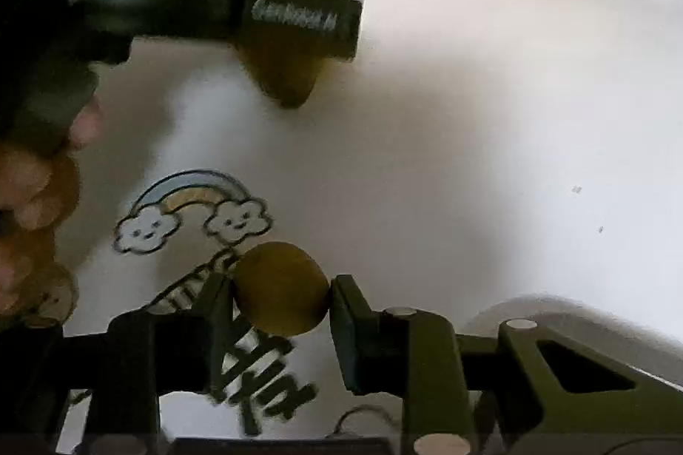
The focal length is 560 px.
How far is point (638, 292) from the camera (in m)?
0.174
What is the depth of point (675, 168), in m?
0.210
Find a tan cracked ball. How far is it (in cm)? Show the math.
Pixel: (280, 288)
Endpoints: (244, 254), (316, 325)
Apparent size = sqrt((316 - 244)**2 + (325 - 254)**2) = 101 px
True size ~ 2.5 cm
Depth = focal length * true size / apparent size = 560 * 2.5 / 101 = 13.9 cm
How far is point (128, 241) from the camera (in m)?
0.199
